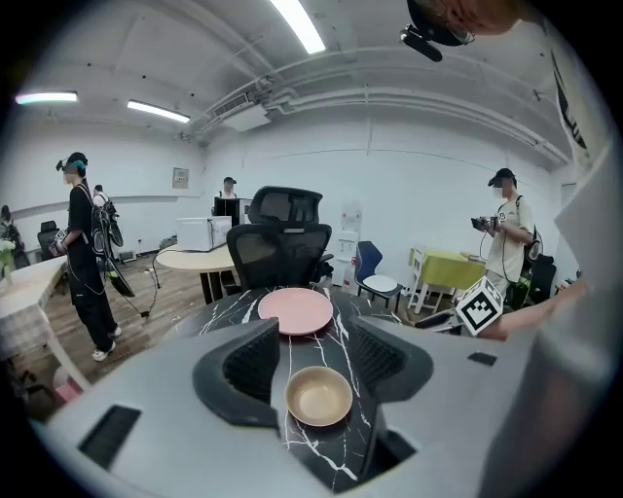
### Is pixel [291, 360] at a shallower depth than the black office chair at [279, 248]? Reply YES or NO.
YES

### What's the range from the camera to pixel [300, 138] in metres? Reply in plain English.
Pixel [300, 138] is at a depth of 2.25 m.

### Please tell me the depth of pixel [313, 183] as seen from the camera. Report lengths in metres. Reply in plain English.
Seen from the camera, pixel [313, 183] lies at a depth of 2.30 m.

